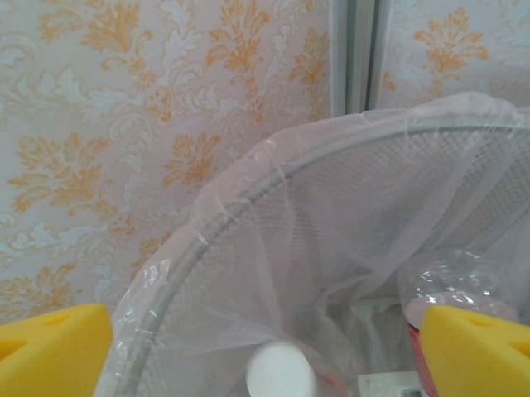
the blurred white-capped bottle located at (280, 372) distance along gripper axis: 1.2 cm
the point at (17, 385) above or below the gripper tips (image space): below
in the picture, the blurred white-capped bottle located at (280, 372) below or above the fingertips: below
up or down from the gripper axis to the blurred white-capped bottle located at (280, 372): down
